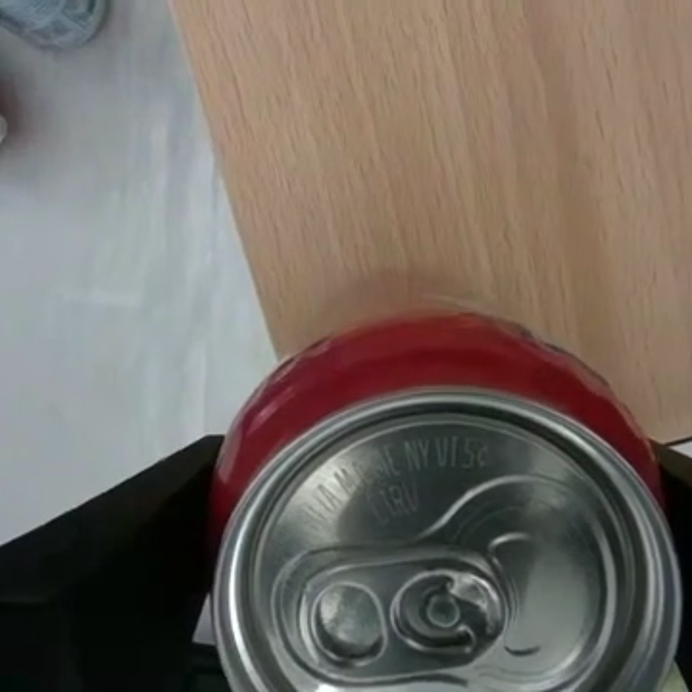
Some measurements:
Distance from the fingertips to the red can at (444, 510): 4 cm.
